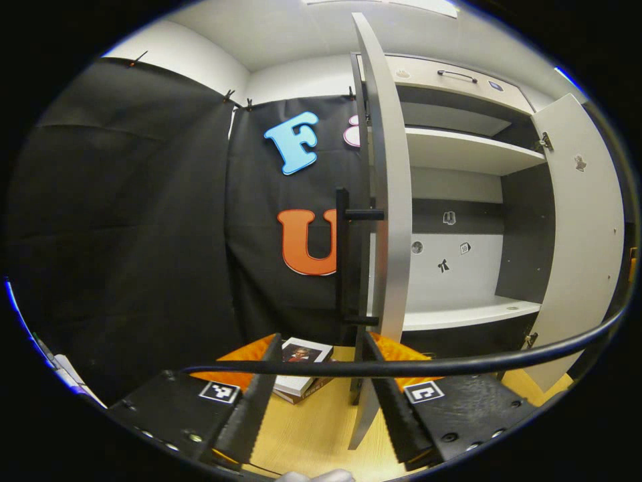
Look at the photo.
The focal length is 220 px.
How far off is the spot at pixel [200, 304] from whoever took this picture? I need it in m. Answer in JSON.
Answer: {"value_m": 0.731}
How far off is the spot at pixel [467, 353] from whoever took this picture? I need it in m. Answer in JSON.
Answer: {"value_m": 0.508}
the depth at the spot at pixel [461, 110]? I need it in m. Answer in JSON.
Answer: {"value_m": 0.378}
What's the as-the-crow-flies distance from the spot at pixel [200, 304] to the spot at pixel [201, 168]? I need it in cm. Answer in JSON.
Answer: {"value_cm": 62.0}
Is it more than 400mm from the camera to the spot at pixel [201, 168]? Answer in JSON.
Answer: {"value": true}
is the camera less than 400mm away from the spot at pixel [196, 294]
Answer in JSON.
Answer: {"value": false}
